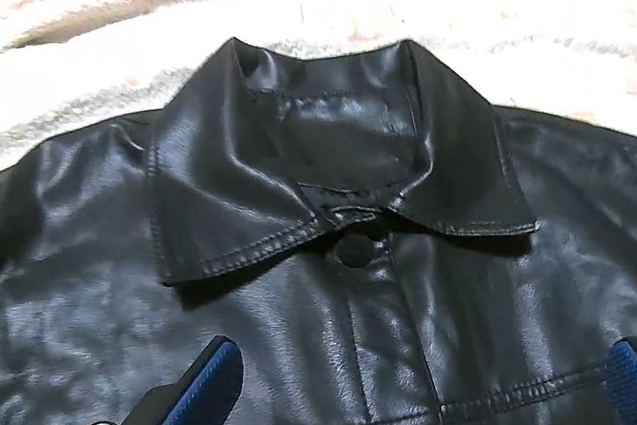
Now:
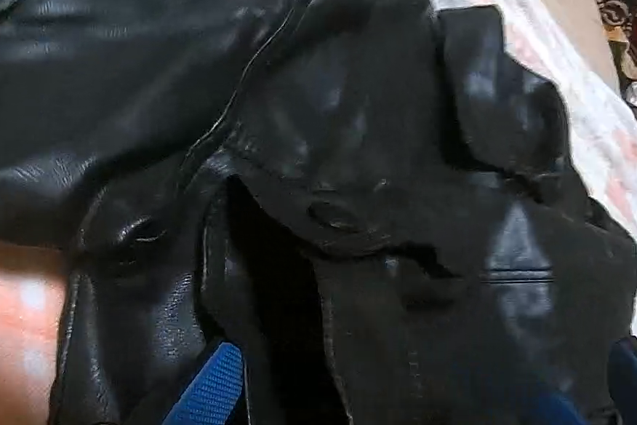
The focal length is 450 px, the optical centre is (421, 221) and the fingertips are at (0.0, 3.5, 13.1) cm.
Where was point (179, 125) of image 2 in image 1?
out of view
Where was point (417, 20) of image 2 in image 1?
[104, 161]
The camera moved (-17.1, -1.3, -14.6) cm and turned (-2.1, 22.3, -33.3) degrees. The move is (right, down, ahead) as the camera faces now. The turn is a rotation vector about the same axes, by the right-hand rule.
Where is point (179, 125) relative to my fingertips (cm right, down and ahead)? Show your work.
In image 1: out of view, so can't triangulate
Depth ≈ 11.9 cm
Right of the camera ≈ -7.3 cm
Down from the camera ≈ -2.9 cm
Offset = (right, down, depth) - fingertips = (-7.3, -2.9, 11.9) - (0.0, 3.5, 13.1) = (-7.3, -6.4, -1.2) cm
Would the fingertips close on that exact spot? no
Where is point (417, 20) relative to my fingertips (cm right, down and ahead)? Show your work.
In image 1: (104, 161)
Lens distortion: too large to triangulate
Depth ≈ 25.1 cm
Right of the camera ≈ -0.2 cm
Down from the camera ≈ -12.1 cm
Offset = (right, down, depth) - fingertips = (-0.2, -12.1, 25.1) - (0.0, 3.5, 13.1) = (-0.2, -15.6, 12.0) cm
Would the fingertips close on that exact spot? no
